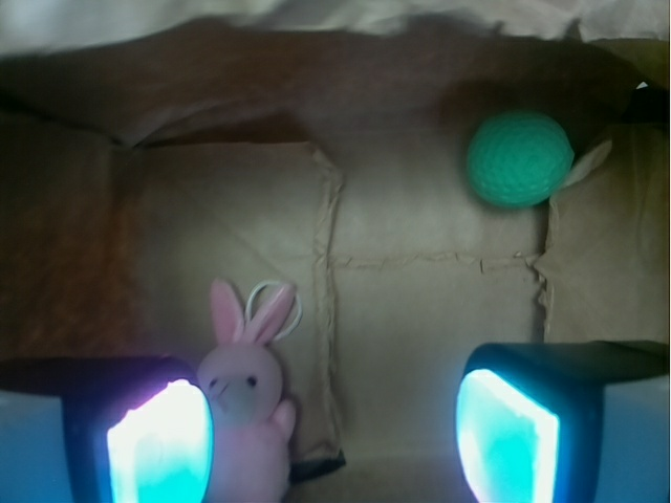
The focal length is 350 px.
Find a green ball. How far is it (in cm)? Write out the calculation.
Position in the image: (520, 152)
Endpoints: (468, 159), (572, 159)
Apparent size = 572 - 468 = 104 px
Real size ≈ 3.9 cm
Distance = focal length * real size / apparent size = 350 * 3.9 / 104 = 13.1 cm
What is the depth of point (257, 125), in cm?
16.2
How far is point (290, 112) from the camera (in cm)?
15.9
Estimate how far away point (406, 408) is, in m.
0.168
